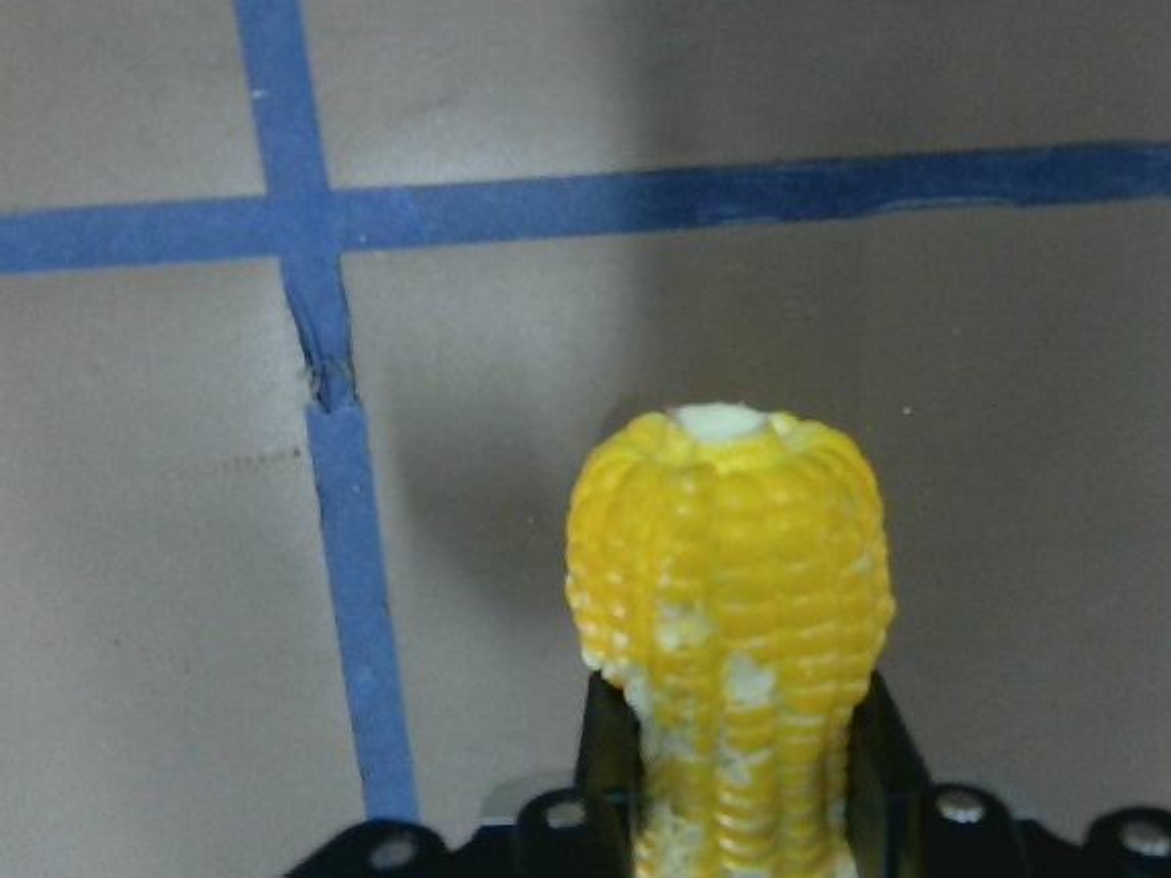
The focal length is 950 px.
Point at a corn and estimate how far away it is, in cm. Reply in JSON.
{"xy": [728, 580], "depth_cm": 13.7}
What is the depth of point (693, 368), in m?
0.175
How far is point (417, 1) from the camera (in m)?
0.156
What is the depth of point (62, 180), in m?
0.160
